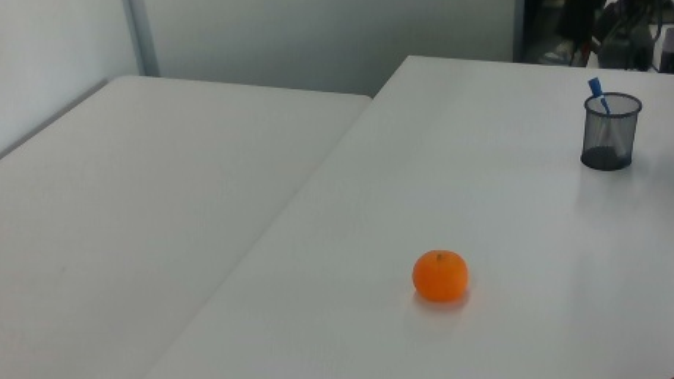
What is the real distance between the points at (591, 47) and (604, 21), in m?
0.07
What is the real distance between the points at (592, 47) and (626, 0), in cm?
9.3
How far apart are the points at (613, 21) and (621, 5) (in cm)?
3.0
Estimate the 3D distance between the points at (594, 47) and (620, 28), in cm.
5.1
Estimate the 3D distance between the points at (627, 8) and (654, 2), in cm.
3.9
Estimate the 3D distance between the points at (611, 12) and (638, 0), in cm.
3.9
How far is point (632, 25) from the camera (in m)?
1.42
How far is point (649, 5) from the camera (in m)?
1.28
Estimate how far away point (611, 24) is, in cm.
130.0
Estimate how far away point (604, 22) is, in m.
1.31
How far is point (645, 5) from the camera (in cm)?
128.5
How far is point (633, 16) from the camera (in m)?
1.32
